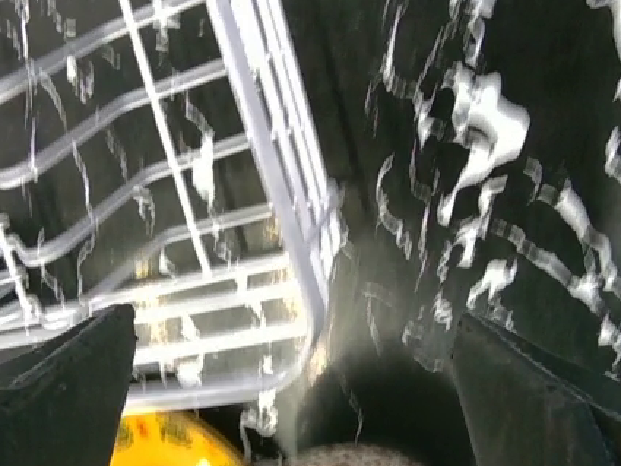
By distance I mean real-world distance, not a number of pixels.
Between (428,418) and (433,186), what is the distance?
105 mm

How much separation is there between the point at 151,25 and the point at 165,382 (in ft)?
0.580

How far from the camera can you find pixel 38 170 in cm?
29.5

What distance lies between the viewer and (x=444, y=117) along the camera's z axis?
0.230 meters

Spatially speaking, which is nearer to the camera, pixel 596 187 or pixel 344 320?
pixel 596 187

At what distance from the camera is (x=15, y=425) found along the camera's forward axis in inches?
3.36

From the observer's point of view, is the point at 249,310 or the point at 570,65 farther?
the point at 249,310

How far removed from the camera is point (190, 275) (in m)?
0.280

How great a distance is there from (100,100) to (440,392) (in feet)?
0.691

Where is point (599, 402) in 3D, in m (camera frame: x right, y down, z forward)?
(0.043, 0.025, 0.085)

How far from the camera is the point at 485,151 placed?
22.8 cm

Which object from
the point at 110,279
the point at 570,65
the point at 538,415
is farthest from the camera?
the point at 110,279

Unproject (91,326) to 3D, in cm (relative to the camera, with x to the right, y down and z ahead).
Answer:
(-4.9, 2.1, 12.7)

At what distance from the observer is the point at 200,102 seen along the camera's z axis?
26.0 centimetres

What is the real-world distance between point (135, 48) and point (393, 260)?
153mm

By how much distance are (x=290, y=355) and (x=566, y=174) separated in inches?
5.67

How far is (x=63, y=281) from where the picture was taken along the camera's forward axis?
0.305m

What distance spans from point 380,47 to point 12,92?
0.191 meters

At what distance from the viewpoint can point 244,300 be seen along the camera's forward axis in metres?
0.274

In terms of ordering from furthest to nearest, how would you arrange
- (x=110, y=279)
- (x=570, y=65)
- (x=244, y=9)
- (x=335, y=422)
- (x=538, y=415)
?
(x=110, y=279), (x=335, y=422), (x=244, y=9), (x=570, y=65), (x=538, y=415)

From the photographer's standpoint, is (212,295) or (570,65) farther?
(212,295)

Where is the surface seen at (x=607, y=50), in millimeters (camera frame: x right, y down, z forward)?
(107, -66, 209)

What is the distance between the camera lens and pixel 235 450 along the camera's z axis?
28.8 cm
